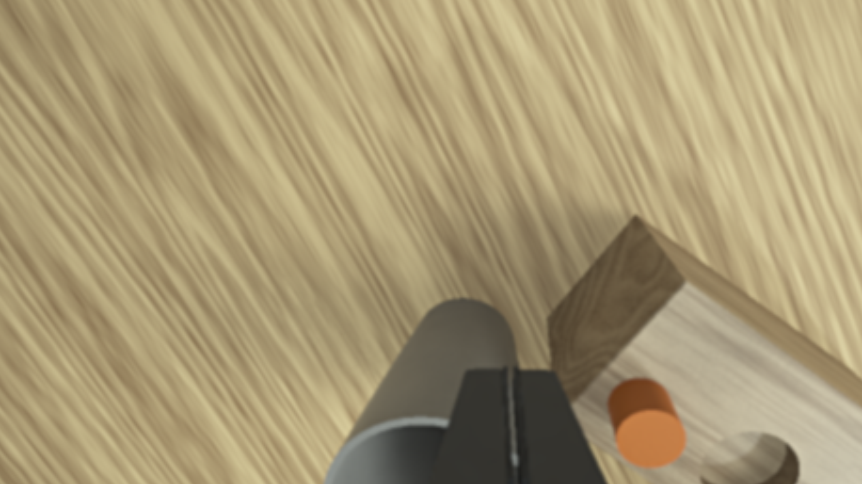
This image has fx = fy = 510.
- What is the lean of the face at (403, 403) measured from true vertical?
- 5°
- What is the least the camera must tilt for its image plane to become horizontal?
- 22°
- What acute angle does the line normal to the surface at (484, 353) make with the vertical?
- 84°
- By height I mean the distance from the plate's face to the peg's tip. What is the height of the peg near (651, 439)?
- 0.014 m
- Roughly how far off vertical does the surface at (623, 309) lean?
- 0°
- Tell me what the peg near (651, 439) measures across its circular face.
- 0.018 m
